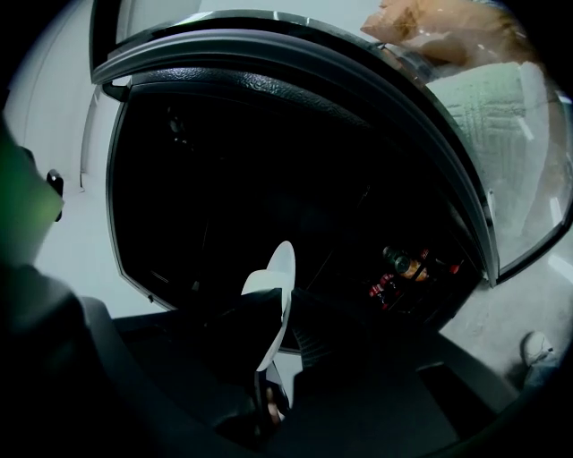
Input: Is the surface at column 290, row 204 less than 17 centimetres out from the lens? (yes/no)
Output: No
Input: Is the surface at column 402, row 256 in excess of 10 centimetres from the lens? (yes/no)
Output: Yes
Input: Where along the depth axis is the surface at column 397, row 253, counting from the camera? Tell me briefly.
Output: Close to 33.1 centimetres.
